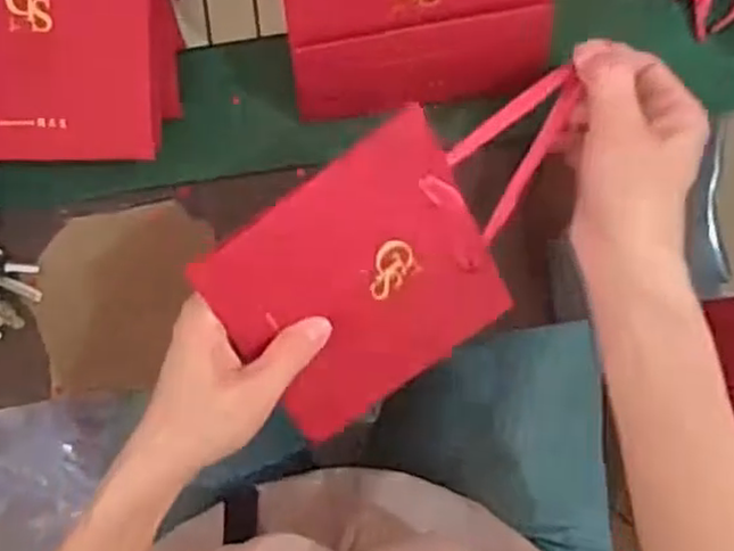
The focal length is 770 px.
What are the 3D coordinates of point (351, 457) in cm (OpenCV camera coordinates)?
(-1.6, 14.9, 64.0)

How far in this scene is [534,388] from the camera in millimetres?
583

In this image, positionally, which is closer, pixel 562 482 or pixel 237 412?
pixel 237 412

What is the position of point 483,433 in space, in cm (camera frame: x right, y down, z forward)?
(8.3, 11.7, 59.4)

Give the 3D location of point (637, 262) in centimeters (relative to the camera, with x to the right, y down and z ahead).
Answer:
(12.9, -0.7, 39.9)

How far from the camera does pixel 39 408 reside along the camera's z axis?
801 millimetres

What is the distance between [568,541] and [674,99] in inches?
12.21

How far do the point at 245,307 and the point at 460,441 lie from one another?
272mm

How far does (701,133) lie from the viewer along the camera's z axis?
0.411 meters

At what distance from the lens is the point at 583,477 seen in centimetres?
56.7

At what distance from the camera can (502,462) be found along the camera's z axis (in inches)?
23.09

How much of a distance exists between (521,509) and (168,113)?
14.65 inches

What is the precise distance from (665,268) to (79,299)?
345 millimetres

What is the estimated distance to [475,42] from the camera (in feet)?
1.424

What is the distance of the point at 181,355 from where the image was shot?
0.371 metres

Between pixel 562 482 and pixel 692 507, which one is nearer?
pixel 692 507

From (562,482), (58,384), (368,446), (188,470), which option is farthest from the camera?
(368,446)

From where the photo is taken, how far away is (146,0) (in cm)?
41.1

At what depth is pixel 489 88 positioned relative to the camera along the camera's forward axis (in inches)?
17.91

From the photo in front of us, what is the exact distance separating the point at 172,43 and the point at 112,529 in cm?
28.1

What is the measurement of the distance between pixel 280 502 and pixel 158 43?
30.5cm

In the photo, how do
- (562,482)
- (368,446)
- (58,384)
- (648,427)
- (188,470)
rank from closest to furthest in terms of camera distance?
(188,470)
(648,427)
(58,384)
(562,482)
(368,446)

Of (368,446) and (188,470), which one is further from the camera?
(368,446)
